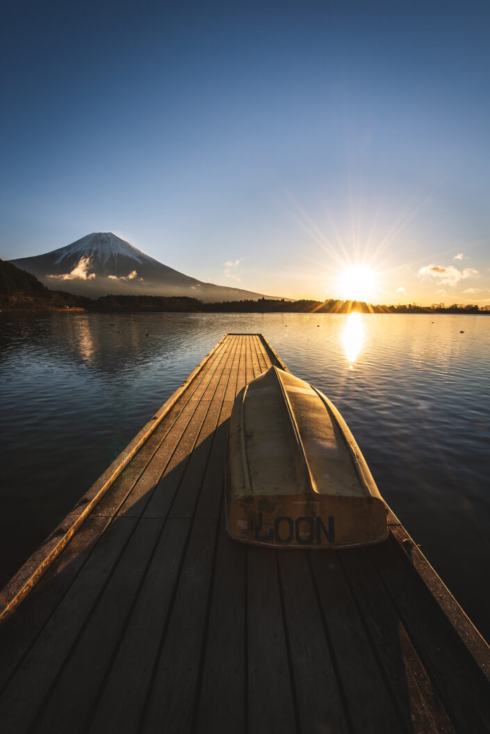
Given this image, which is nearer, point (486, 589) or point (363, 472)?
point (363, 472)

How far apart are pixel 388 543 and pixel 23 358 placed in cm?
2619

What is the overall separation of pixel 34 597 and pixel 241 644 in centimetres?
219

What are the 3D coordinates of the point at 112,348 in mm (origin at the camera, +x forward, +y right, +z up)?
(27031, -12299, 1715)

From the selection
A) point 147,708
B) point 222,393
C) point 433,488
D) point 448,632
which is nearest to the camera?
point 147,708

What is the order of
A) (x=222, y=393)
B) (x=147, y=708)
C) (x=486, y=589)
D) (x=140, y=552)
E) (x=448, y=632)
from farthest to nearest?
(x=222, y=393) → (x=486, y=589) → (x=140, y=552) → (x=448, y=632) → (x=147, y=708)

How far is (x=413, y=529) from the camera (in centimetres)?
575

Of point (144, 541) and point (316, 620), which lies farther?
point (144, 541)

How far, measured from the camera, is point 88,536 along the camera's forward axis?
12.6 feet

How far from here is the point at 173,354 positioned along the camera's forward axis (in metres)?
23.7

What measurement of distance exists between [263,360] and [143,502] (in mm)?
12286

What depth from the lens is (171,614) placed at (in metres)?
2.87

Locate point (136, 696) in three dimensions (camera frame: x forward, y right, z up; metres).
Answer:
(2.25, -0.84, -2.55)

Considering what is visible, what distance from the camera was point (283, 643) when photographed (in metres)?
2.64

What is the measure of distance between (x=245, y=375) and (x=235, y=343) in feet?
39.2

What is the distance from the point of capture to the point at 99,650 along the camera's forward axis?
2.55 m

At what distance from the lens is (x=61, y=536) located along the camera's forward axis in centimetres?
365

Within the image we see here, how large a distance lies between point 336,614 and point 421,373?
64.1 ft

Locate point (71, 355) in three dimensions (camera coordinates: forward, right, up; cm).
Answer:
(2325, -1392, 92)

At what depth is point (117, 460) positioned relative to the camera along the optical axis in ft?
17.9

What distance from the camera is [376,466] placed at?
8.01 m

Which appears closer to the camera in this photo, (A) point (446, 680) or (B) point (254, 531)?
(A) point (446, 680)

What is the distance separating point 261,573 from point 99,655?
1668mm
